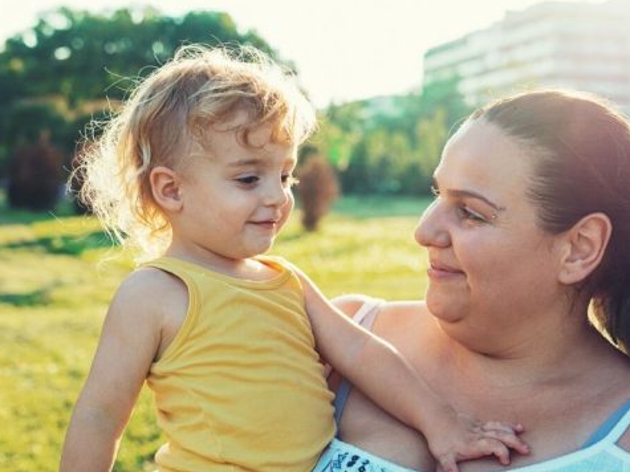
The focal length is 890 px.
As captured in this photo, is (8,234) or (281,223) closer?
(281,223)

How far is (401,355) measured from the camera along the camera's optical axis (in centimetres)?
245

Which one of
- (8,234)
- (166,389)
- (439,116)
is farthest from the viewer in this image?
(439,116)

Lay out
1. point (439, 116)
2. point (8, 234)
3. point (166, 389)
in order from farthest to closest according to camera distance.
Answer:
point (439, 116)
point (8, 234)
point (166, 389)

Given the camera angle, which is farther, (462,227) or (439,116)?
(439,116)

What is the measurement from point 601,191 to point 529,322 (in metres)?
0.38

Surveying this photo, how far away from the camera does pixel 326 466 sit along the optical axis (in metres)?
2.22

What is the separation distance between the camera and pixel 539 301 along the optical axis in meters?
2.28

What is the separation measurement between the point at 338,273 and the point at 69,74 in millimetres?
30820

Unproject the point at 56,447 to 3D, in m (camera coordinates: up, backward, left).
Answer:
(-1.62, -6.71, 1.98)

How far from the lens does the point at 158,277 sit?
2164 mm

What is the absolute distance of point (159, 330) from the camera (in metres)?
2.11

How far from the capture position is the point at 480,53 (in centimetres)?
8095

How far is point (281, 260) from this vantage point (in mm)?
2453

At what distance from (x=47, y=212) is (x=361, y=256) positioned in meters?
20.5

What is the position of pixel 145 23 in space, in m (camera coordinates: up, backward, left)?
(10.38, -42.98, 8.28)

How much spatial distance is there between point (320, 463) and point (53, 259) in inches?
747

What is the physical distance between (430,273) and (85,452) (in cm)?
97

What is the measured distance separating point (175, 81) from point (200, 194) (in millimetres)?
307

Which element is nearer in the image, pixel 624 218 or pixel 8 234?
pixel 624 218

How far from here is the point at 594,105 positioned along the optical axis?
2.23 metres

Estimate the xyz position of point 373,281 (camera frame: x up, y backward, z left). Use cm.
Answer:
(-83, -1627, -105)

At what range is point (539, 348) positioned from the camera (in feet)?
7.69
